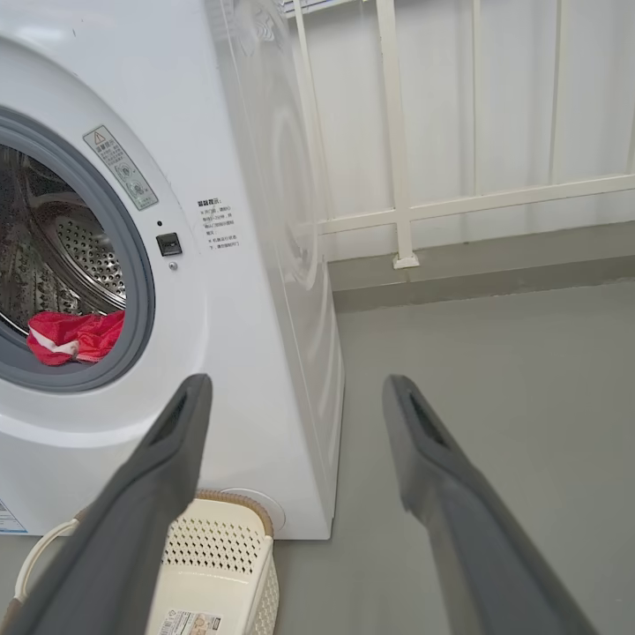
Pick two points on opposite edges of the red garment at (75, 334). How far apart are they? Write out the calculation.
Real size ≈ 6.5 cm
Edges: (75, 314), (75, 358)
Size in pixels = 358 - 314 = 44 px
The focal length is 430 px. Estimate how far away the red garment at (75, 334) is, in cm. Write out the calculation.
Depth = focal length · real size / size in pixels = 430 · 6.5 / 44 = 63.5 cm
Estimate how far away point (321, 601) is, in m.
0.54
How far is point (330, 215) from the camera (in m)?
1.24
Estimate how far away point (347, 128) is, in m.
1.14
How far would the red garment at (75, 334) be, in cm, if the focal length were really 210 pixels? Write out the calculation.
Depth = focal length · real size / size in pixels = 210 · 6.5 / 44 = 31.0 cm
